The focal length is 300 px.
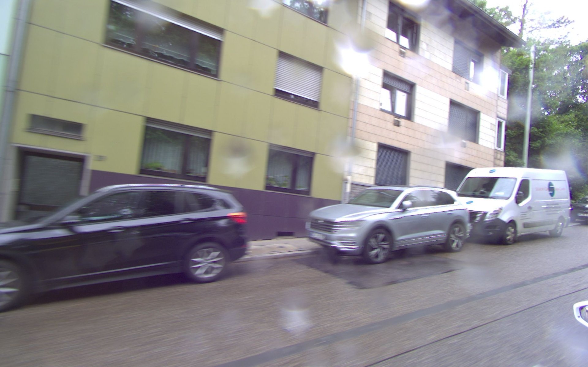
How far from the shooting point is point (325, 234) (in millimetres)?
6672

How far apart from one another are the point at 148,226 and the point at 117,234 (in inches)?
17.1

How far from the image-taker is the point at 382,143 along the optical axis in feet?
37.4

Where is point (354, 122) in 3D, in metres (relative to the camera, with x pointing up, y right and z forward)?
(2.14, 2.05, 10.66)

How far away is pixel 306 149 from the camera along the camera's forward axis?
9.67 metres

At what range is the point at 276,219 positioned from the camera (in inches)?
359

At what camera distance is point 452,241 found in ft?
26.2

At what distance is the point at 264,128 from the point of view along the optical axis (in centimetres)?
893

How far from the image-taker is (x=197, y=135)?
814 centimetres

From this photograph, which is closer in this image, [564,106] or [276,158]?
[276,158]

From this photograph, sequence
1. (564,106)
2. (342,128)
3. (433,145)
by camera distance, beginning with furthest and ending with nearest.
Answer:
(564,106)
(433,145)
(342,128)

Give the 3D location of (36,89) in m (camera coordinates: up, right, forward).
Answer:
(1.95, -5.48, 6.35)

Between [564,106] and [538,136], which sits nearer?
[538,136]

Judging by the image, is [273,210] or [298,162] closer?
[273,210]

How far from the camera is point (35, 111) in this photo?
248 inches

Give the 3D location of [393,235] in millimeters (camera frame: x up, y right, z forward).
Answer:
(-1095, 2219, 6867)

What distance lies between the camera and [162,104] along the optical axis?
297 inches

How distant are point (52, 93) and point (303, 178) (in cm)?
685

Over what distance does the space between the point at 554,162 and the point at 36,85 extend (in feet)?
83.3

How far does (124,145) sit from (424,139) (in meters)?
10.9

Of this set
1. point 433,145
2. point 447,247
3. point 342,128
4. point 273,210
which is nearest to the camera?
point 447,247

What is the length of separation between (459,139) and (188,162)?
11848mm

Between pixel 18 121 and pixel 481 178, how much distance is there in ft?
42.4
